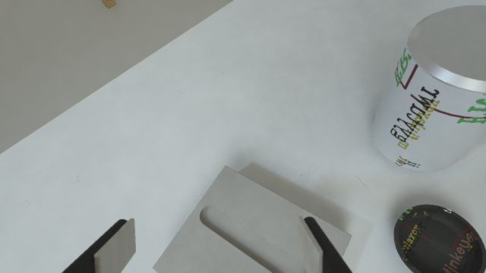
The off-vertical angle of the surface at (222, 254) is 90 degrees.
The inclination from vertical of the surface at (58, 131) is 90 degrees.
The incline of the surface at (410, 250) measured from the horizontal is 0 degrees.
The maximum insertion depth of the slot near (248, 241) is 0.2in.
